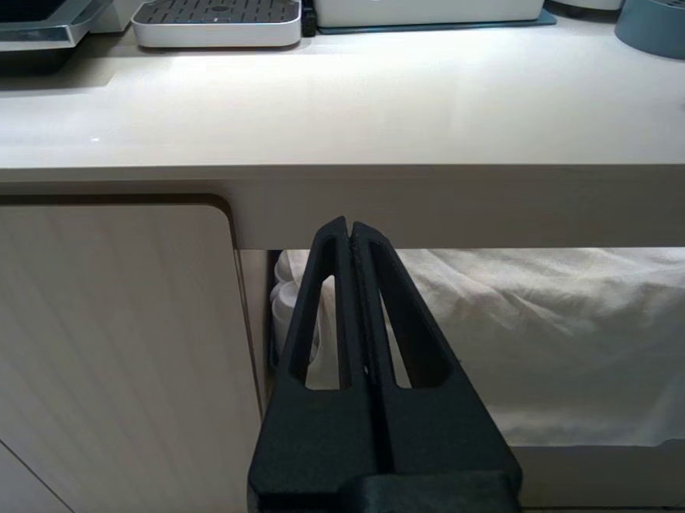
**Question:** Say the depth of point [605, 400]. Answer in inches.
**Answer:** 32.0

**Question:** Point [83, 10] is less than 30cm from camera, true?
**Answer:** no

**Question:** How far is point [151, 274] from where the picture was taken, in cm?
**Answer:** 48.5

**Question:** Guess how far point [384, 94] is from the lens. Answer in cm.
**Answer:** 50.6

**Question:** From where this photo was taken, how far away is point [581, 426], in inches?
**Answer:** 31.9

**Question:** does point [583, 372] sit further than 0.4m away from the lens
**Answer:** yes

